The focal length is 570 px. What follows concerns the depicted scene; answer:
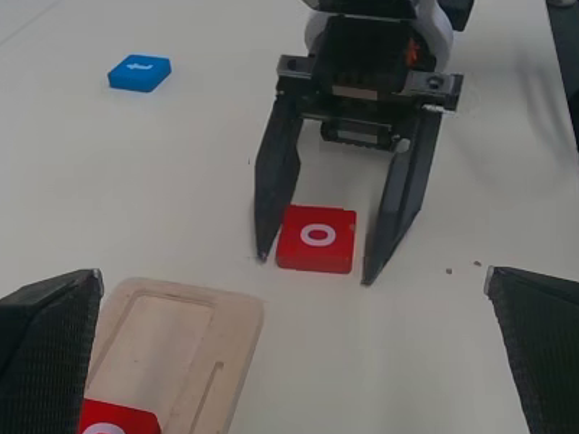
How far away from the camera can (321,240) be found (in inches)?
9.57

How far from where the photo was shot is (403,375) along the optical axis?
0.20m

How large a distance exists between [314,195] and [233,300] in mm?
92

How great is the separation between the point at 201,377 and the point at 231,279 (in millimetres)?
62

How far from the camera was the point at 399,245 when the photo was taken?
0.25m

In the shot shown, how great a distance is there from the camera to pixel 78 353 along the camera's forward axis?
0.288 feet

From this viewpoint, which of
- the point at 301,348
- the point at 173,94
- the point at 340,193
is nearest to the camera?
the point at 301,348

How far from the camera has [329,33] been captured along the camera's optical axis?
0.22 meters

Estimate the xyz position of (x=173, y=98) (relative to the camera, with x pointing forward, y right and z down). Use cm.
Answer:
(35.6, -7.3, -7.4)

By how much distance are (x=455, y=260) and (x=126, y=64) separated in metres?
0.25

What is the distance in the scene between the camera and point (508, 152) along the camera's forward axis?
1.008ft

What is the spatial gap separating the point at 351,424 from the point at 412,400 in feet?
0.08

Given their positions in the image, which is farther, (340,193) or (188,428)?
(340,193)

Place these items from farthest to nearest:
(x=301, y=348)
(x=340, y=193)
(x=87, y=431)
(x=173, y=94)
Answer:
(x=173, y=94) > (x=340, y=193) > (x=301, y=348) > (x=87, y=431)

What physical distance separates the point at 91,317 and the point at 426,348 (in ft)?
0.48

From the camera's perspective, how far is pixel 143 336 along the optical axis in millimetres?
198

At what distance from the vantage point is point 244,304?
20.1 cm

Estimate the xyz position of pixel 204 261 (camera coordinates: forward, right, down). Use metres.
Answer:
(0.243, -0.037, 0.020)

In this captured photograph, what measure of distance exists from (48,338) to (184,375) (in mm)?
115

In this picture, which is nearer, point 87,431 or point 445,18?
point 87,431

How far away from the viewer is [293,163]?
10.06 inches

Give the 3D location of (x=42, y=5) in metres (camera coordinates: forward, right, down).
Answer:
(0.500, -0.222, -0.192)

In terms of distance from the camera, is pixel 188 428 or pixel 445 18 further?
pixel 445 18
